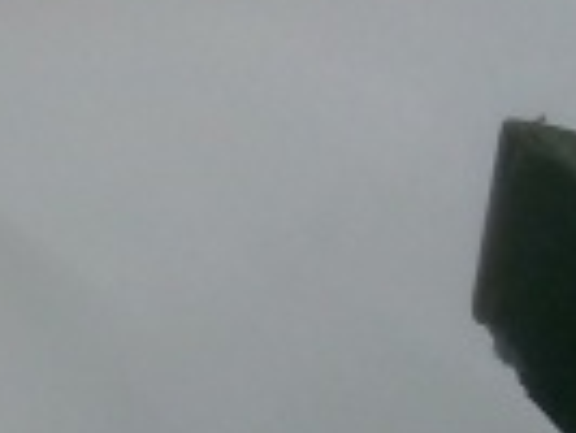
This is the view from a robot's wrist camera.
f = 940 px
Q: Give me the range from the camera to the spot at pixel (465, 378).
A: 247 millimetres.
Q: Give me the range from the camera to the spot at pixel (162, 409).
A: 226 millimetres.
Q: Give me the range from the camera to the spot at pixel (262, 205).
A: 281 millimetres.
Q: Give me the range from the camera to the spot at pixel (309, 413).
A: 232 millimetres.
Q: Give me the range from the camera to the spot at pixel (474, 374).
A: 248 millimetres.
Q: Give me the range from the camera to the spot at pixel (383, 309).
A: 258 millimetres.
